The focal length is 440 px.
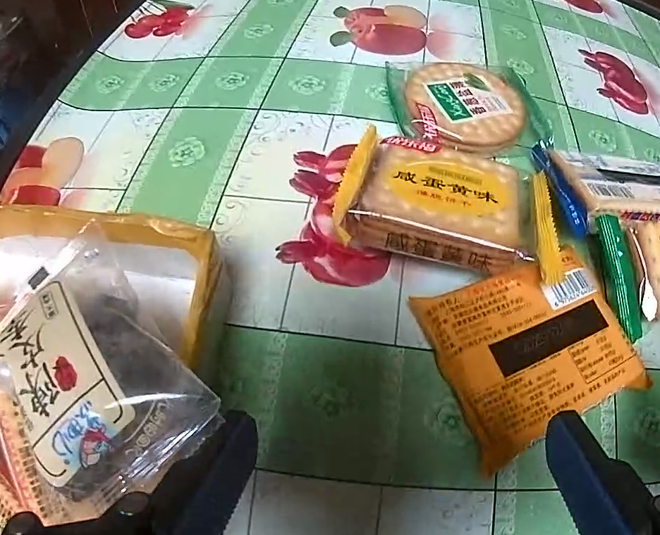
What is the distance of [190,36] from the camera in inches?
11.74

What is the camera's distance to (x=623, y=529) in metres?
0.055

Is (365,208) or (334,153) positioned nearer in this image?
(365,208)

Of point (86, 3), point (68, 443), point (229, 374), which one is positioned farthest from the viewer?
point (86, 3)

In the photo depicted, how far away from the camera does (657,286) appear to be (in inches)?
6.04

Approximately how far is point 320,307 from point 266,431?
0.057m

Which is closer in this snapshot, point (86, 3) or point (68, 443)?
point (68, 443)

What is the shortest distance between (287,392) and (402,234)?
0.258 ft

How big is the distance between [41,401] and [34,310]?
0.103ft

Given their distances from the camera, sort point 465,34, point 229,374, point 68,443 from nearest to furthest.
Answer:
1. point 68,443
2. point 229,374
3. point 465,34

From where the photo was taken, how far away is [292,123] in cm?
24.2

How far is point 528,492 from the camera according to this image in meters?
0.144

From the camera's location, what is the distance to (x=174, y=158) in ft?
0.758

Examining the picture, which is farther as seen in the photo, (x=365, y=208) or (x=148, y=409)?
(x=365, y=208)

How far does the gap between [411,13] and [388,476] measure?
339 millimetres

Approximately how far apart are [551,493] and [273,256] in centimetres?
16.0

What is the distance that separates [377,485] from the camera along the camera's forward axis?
15.0 centimetres

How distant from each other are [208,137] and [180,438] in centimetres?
17.8

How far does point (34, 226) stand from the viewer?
6.59 inches

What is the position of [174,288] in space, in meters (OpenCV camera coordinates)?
(-0.070, 0.008, 0.186)

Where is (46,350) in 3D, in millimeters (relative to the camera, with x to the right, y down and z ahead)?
(-86, 22, 108)

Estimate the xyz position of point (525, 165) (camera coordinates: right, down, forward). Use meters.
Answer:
(0.111, -0.062, 0.229)

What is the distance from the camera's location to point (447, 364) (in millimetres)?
160
